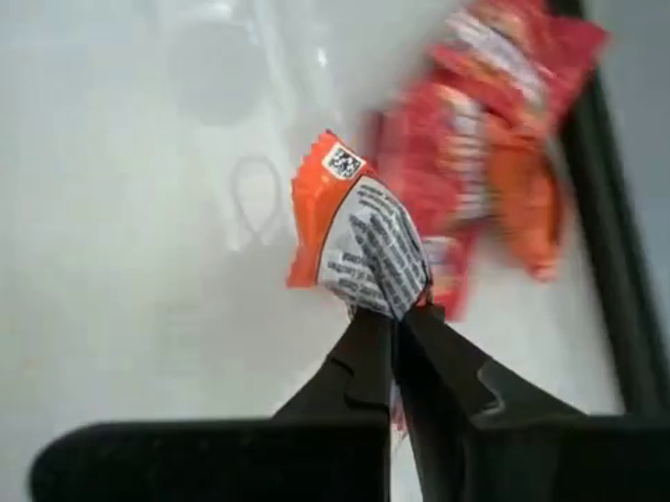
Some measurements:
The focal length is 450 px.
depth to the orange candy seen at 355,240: 10 centimeters
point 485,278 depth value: 22 centimeters
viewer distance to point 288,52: 21 centimeters
